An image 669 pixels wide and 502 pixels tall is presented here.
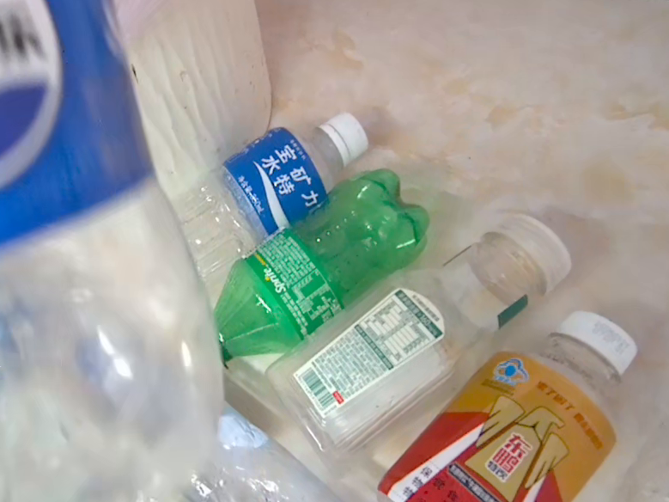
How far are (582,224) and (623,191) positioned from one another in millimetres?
30

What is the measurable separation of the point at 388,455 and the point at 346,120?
0.636 feet

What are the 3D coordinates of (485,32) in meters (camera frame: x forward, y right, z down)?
(0.478, 0.103, -0.153)

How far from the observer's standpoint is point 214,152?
15.72 inches

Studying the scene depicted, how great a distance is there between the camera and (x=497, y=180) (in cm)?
42.0

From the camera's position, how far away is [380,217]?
0.357 metres

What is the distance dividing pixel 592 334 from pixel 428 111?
7.46 inches

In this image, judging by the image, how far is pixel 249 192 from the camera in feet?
1.205

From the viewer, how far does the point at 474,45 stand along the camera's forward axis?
18.68 inches

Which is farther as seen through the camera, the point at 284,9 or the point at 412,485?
the point at 284,9

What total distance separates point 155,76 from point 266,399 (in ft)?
0.644

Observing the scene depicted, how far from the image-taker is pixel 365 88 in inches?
18.53

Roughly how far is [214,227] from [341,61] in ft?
0.630

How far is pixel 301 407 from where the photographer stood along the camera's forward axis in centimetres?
30.7

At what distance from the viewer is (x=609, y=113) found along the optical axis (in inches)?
17.08

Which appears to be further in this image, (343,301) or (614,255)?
(614,255)

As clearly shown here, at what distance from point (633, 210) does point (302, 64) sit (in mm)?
243

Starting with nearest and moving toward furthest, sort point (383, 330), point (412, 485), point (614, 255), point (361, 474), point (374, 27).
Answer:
point (412, 485) → point (383, 330) → point (361, 474) → point (614, 255) → point (374, 27)

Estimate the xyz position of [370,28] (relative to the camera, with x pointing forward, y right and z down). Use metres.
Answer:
(0.497, 0.024, -0.171)

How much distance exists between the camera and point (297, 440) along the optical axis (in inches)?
14.03

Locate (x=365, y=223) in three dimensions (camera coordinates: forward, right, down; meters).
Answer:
(0.357, 0.013, -0.016)

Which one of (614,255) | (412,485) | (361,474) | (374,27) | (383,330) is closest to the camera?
(412,485)

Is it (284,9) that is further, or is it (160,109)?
(284,9)
